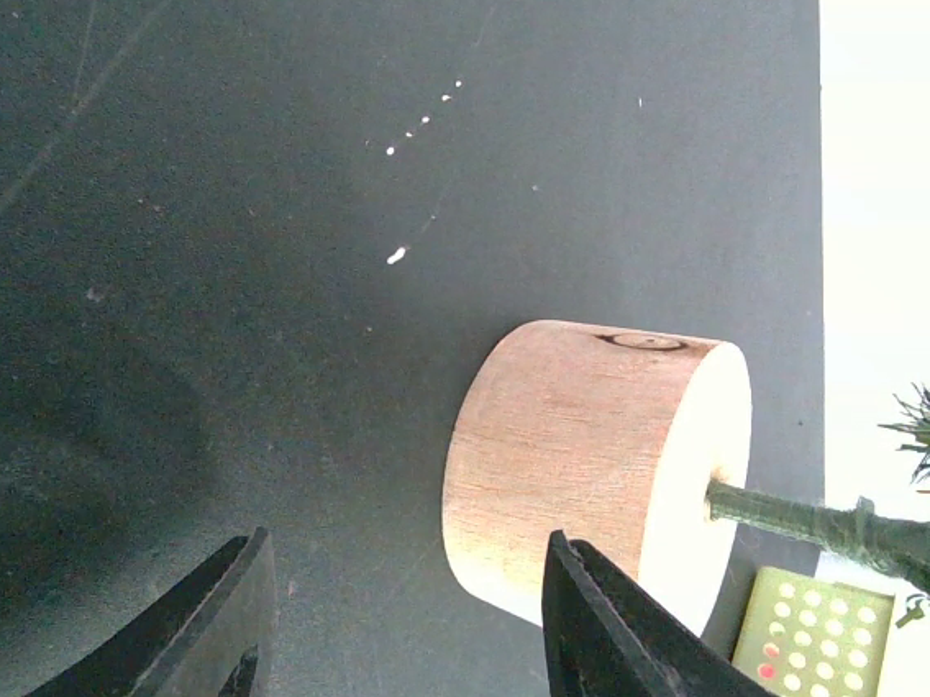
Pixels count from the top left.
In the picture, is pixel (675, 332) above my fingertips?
yep
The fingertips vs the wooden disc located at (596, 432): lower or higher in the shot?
lower
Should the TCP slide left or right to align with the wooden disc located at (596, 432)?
right
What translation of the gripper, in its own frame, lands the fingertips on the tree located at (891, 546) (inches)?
3.9in right / 0.8in down / 1.2in forward
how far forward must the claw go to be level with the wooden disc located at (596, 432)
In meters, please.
about 0.044m
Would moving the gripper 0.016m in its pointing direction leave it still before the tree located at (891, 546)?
yep
